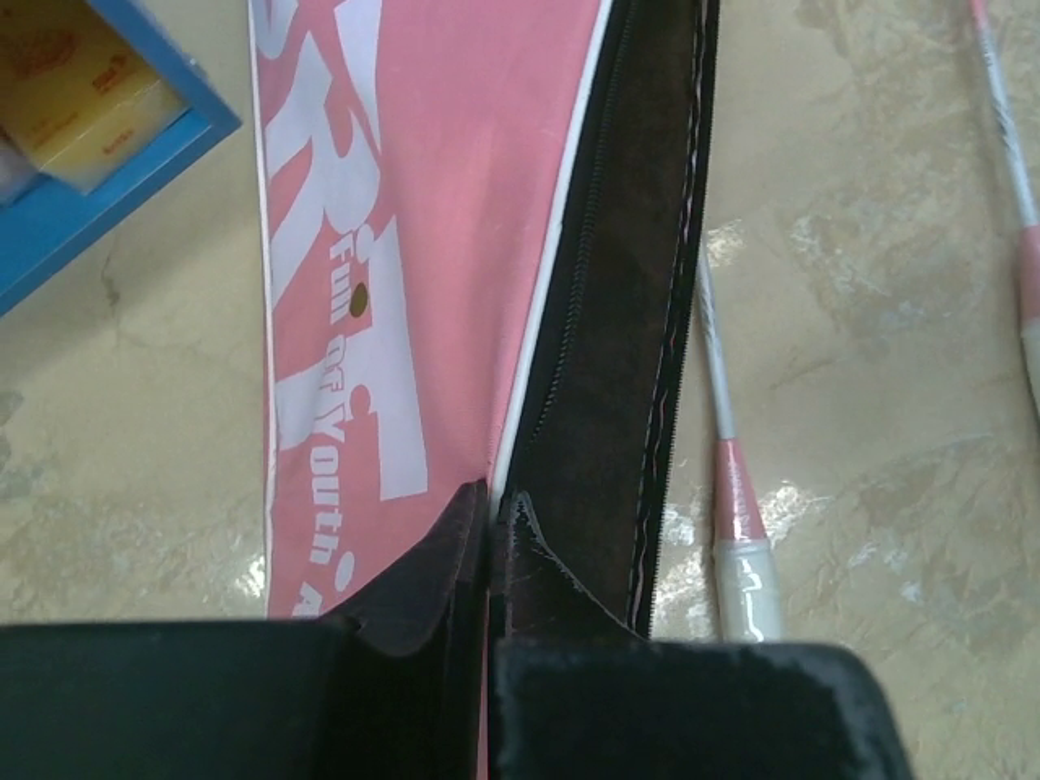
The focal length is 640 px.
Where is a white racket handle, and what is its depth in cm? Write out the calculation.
Location: (745, 569)
Endpoints: (717, 593), (777, 587)
Apparent size = sqrt((777 - 717)^2 + (593 - 587)^2) = 60 px
True size ≈ 2.6 cm
Depth = focal length * true size / apparent size = 640 * 2.6 / 60 = 27.7 cm
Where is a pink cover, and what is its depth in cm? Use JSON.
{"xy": [424, 353], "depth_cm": 15.8}
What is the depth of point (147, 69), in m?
0.279
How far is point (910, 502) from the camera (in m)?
0.293
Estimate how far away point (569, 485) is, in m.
0.278
